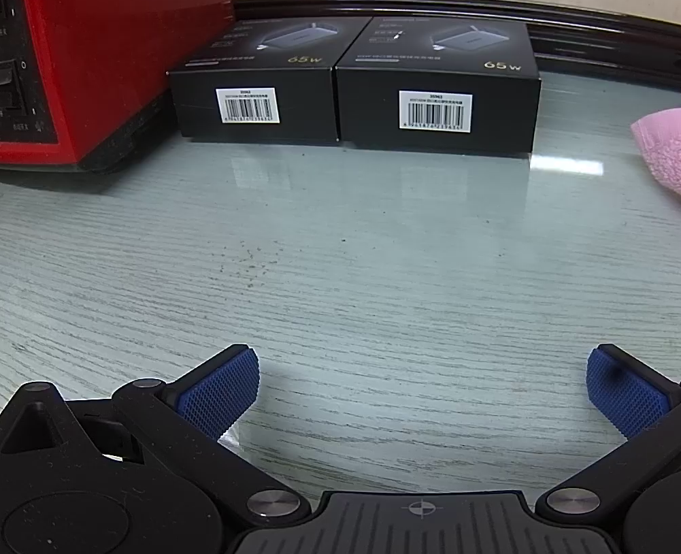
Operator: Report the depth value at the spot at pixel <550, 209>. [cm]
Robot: 21.3 cm.
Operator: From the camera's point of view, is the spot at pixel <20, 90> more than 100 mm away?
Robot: yes
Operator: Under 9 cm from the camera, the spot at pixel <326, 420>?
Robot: no
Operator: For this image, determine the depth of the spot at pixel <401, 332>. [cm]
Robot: Around 17.5 cm.
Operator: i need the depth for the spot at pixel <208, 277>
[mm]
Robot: Estimated at 205 mm.
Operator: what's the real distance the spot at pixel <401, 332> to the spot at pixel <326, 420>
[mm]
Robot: ~42 mm
